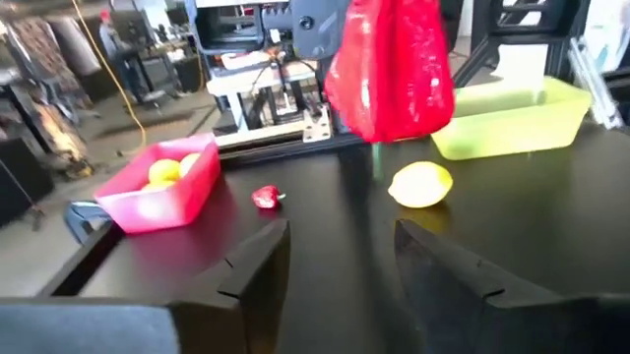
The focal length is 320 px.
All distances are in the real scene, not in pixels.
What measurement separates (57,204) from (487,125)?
3323 millimetres

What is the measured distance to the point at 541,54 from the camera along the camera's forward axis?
20.54 inches

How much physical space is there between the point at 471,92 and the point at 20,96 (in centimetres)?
441.4

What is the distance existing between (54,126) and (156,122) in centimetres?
106.3

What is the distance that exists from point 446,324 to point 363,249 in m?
0.27

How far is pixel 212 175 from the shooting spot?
529 millimetres

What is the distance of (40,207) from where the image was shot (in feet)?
8.70

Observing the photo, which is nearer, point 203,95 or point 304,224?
point 304,224

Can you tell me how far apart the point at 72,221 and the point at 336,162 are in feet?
1.37

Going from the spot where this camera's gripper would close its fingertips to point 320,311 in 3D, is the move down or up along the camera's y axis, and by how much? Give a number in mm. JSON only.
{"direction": "down", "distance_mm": 97}

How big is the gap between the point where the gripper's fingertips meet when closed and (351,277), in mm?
212

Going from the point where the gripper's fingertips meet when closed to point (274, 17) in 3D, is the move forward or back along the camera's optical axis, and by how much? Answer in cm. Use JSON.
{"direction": "forward", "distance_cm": 5.1}

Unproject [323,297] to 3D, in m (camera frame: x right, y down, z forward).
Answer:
(0.006, 0.108, 0.292)

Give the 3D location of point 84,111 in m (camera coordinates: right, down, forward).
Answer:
(-3.509, -1.027, 4.757)

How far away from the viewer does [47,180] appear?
2847 mm

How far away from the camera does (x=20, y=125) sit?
3.32 meters

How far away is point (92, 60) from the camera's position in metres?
4.48

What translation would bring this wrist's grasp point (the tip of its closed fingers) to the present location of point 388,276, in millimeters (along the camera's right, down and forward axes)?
(57, 72, 188)

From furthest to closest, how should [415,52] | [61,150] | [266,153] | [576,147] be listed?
[61,150] > [266,153] > [576,147] > [415,52]

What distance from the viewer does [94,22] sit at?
4.33 meters

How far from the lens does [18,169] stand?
2598mm

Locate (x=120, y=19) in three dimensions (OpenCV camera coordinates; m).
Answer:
(-2.784, -2.277, 4.470)

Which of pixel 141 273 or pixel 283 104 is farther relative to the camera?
pixel 283 104

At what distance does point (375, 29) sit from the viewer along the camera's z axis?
0.07 m

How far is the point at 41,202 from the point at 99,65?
2.66m

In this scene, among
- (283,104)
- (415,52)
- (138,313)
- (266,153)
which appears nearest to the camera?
(138,313)
